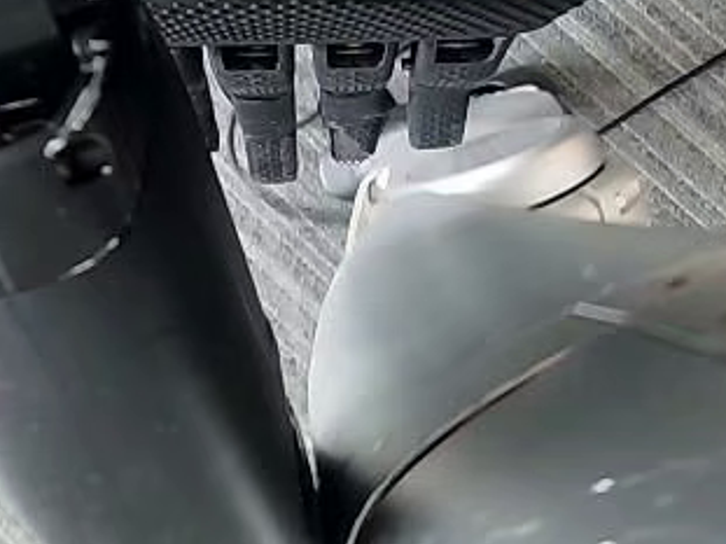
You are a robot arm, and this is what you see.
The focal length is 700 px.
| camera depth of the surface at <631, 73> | 596 mm |
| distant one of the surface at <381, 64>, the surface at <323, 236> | the surface at <323, 236> |
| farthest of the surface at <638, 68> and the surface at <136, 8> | the surface at <638, 68> |
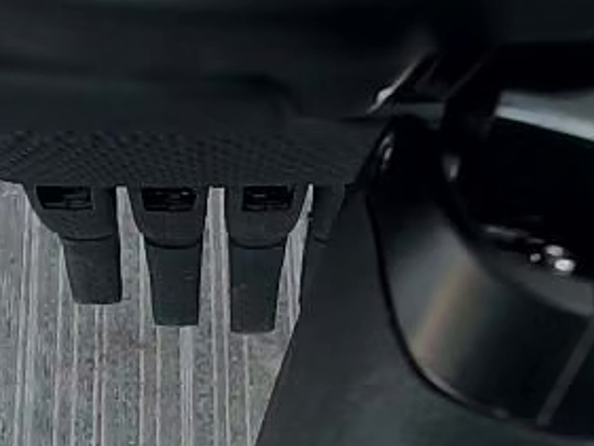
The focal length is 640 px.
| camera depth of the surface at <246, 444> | 532 mm |
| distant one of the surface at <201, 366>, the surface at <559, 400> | the surface at <201, 366> |
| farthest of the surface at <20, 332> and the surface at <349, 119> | the surface at <20, 332> |
